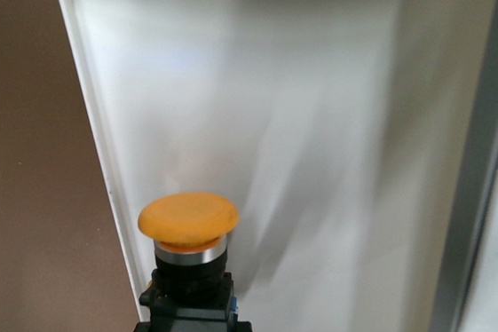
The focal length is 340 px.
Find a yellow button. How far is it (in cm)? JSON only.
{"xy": [185, 219], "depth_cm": 13.1}
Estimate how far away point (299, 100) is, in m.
0.145
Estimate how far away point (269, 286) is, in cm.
18.7
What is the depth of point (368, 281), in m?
0.181
